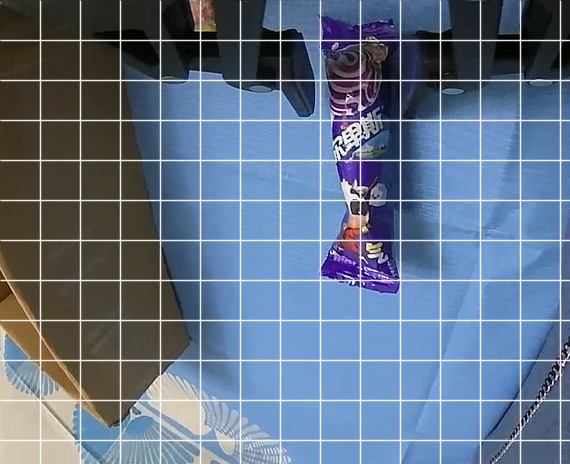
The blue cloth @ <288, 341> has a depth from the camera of 31.4 cm.
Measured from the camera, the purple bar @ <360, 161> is 14.6 cm away.
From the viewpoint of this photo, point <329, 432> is 38.3 cm away.
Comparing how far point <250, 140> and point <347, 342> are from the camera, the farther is point <347, 342>.
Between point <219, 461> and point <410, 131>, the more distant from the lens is point <219, 461>.
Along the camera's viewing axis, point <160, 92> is 24.0 cm out.
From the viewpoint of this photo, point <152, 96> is 24.6 cm away.
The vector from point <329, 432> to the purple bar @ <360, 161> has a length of 33.4 cm.
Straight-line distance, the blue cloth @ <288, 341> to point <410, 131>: 20.3 cm.
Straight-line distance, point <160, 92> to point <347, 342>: 21.1 cm.
